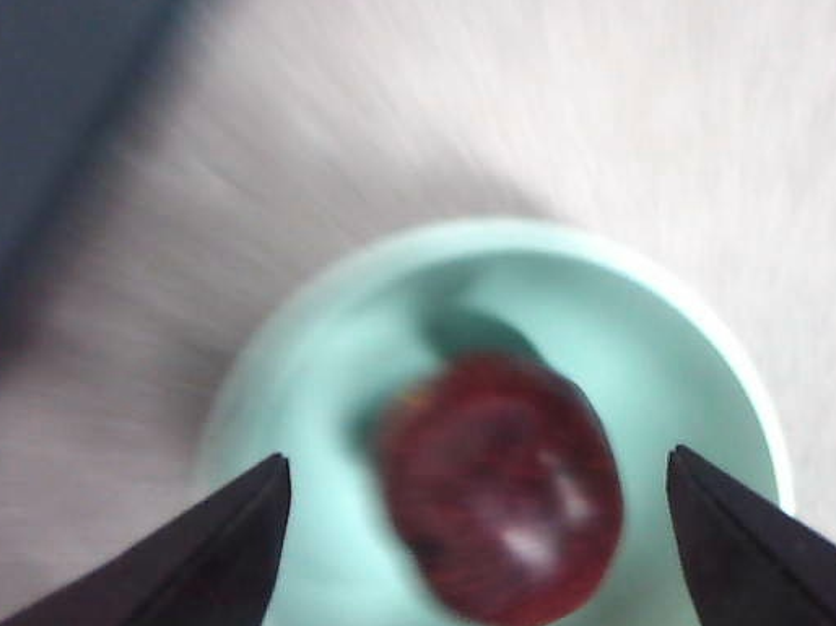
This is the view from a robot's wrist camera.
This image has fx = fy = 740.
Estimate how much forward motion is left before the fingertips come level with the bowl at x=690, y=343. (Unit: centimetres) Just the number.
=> 4.0
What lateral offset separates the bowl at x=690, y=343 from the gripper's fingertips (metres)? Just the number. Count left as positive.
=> -0.044
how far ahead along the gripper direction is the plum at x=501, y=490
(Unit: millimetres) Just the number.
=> 18
